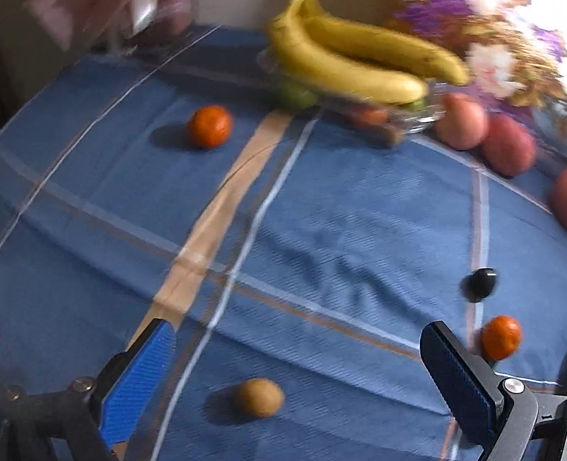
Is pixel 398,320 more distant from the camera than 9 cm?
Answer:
yep
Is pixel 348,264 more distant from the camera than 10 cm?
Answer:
yep
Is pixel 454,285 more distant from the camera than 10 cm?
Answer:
yep
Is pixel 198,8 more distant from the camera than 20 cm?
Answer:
yep
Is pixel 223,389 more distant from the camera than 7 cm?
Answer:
yep
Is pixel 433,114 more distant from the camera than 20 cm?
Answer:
yep
